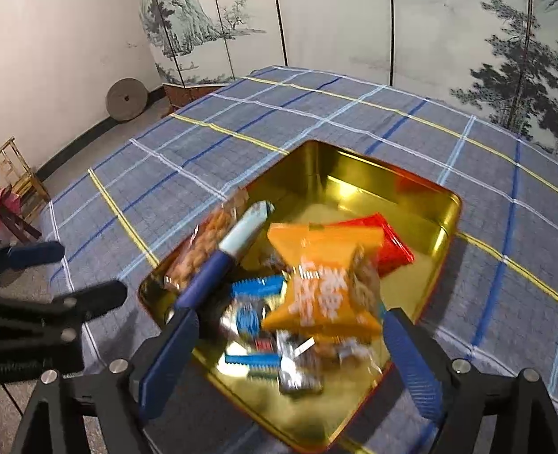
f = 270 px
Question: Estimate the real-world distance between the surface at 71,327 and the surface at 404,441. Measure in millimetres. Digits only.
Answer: 210

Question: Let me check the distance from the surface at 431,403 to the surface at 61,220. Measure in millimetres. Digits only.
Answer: 521

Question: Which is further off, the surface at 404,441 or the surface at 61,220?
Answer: surface at 61,220

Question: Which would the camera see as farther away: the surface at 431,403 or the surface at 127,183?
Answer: surface at 127,183

